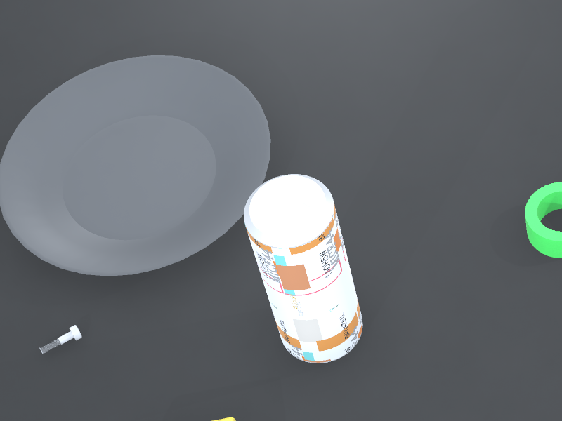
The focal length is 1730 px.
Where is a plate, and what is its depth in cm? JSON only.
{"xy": [133, 165], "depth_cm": 120.9}
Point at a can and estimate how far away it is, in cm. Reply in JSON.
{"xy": [304, 266], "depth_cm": 100.3}
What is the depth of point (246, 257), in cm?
115.0
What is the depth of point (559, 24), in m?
1.225
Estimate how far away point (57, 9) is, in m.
1.321
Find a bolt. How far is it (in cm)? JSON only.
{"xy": [63, 339], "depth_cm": 112.7}
